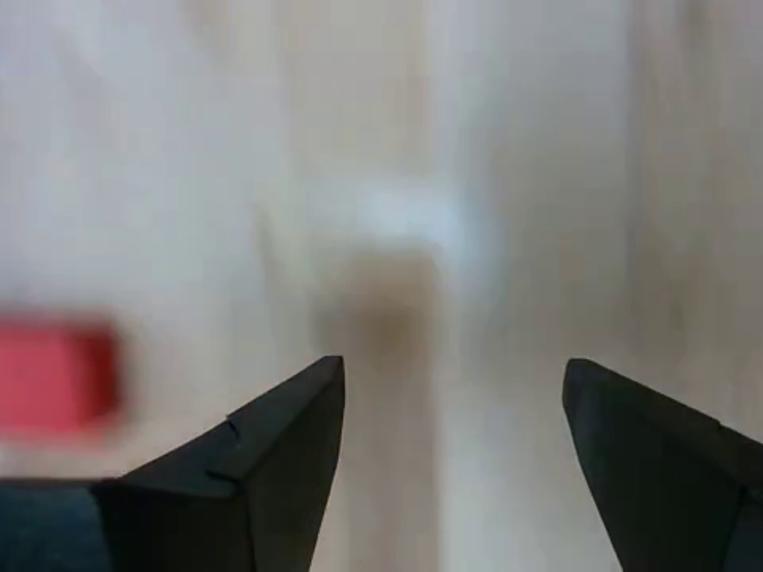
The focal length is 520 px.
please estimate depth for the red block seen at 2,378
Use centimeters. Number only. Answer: 12.7
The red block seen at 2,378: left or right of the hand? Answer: left
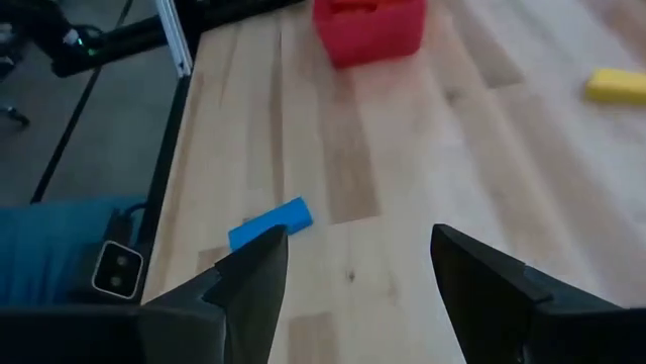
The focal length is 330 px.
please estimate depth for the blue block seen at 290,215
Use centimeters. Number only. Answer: 29.2
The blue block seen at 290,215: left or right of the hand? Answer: left
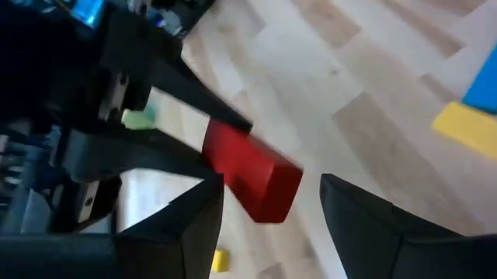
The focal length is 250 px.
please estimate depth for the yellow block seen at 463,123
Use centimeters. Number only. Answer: 19.7
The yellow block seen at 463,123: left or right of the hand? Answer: right
